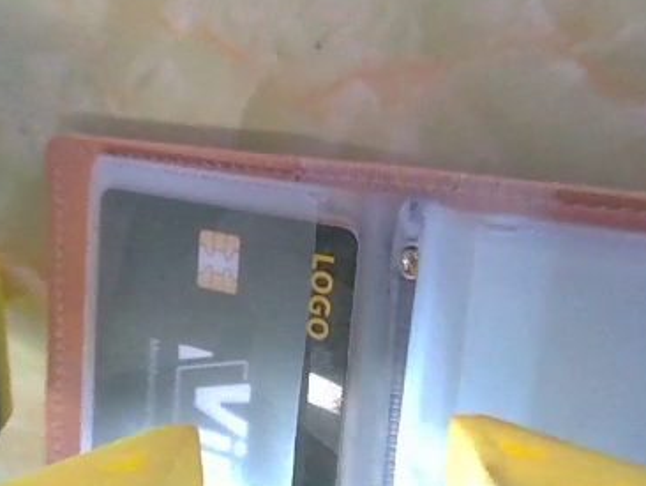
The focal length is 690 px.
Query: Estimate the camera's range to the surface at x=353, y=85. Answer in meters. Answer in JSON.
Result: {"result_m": 0.121}
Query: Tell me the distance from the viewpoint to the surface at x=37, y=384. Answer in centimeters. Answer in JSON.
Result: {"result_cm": 16.4}
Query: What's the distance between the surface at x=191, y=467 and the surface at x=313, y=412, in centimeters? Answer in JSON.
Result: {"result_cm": 4.5}
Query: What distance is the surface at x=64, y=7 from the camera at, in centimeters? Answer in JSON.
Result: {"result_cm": 14.3}
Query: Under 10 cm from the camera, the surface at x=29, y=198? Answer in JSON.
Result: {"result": false}
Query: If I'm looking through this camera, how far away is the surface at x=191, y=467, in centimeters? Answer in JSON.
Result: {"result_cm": 9.0}
